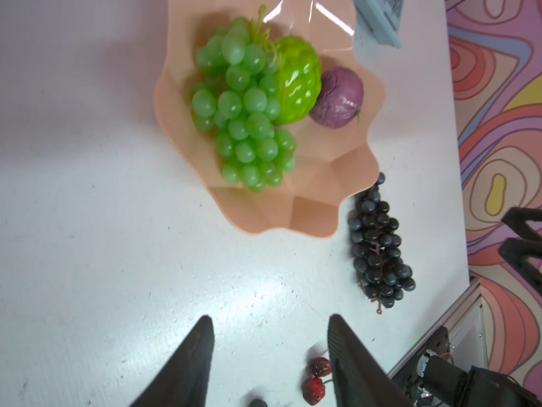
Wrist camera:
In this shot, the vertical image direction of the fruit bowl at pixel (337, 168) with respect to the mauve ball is down.
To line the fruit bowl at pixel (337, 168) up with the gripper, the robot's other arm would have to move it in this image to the left.
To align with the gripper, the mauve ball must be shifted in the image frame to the left.
